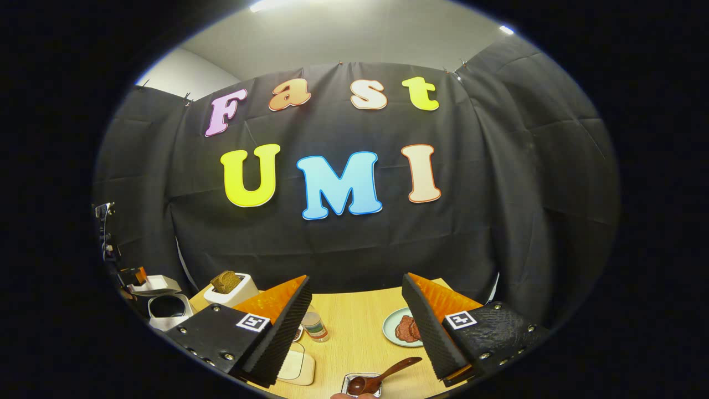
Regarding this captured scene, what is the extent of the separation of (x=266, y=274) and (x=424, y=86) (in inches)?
59.43

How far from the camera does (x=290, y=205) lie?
0.764 meters

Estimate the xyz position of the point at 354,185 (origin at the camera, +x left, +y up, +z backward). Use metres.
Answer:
(0.008, 0.092, -0.776)

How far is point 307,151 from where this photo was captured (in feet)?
2.528

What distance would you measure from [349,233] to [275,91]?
0.970m

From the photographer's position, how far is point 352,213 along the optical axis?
774mm

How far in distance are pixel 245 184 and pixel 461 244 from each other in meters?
1.138

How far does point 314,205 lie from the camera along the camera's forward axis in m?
0.769

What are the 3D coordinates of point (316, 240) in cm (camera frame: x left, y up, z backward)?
(18.0, -18.9, -77.1)

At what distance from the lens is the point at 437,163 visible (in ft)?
2.608

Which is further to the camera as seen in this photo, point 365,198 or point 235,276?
point 365,198

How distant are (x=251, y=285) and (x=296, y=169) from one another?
594mm

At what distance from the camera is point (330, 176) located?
0.772 m

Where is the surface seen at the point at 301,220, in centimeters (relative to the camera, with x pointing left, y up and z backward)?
(24.6, -8.3, -76.8)

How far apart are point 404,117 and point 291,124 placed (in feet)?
1.888

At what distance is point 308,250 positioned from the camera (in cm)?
76.9

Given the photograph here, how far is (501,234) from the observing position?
2.280ft

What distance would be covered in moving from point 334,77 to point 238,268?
132.0 cm

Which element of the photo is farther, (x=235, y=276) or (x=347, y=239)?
(x=347, y=239)

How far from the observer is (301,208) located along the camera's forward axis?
0.768 m
